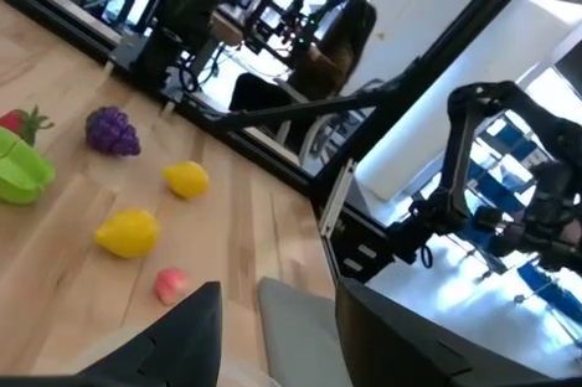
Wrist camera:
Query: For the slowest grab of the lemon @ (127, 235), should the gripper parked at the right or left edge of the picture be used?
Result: right
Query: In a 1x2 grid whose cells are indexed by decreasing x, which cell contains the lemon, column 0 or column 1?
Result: column 1
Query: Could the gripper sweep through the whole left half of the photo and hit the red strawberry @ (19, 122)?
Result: yes
